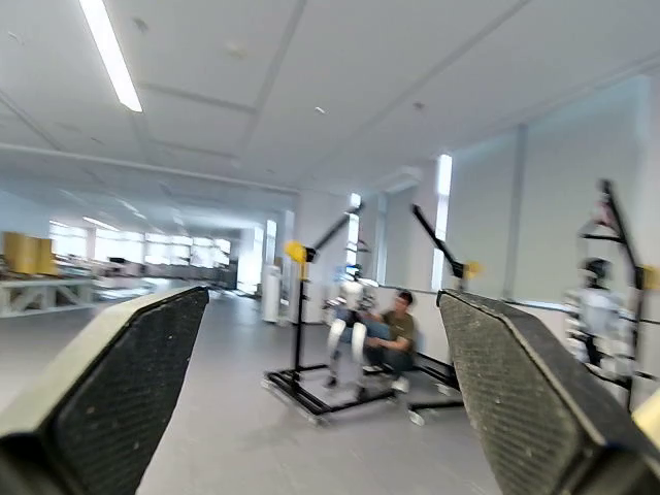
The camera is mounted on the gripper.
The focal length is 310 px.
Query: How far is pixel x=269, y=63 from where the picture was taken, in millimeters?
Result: 2205 millimeters
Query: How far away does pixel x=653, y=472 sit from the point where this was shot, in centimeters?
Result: 3.6 centimeters
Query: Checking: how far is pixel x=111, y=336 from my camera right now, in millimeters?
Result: 63 millimeters
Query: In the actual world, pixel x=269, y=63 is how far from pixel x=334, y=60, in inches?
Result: 18.2 inches
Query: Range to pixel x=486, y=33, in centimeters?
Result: 183.0 centimeters
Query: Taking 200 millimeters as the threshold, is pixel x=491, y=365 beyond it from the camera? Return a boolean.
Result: false
